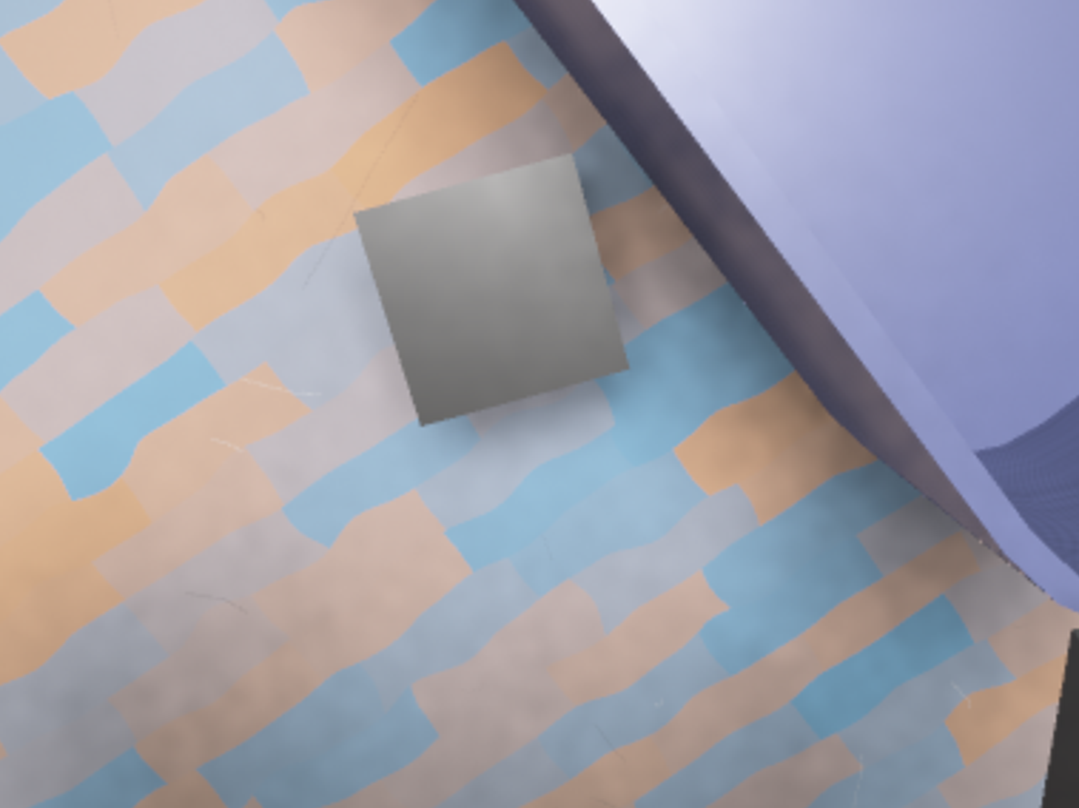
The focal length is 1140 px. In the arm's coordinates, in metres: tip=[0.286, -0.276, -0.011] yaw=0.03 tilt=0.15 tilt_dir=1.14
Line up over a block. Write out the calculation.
Block: pixel (493, 288)
Where the gripper would land: (525, 501)
Error right in the image ≈ -0.004 m
Error up in the image ≈ 0.038 m
Image right, in the arm's axes = (cos(yaw), sin(yaw)) = (cos(0.03), sin(0.03)) = (1.000, 0.030)
Image up, in the arm's axes = (-sin(yaw), cos(yaw)) = (-0.030, 1.000)
Move = error right * image right + error up * image up = -0.004 * (1.000, 0.030) + 0.038 * (-0.030, 1.000) = (-0.005, 0.038) m
Target = tip + move = (0.286, -0.276) + (-0.005, 0.038) = (0.281, -0.238) m
Distance to move = sqrt((-0.005)^2 + 0.038^2) = 0.038 m
Lined up to begin with (within 0.02 m)? 0.038 >= 0.02, so no
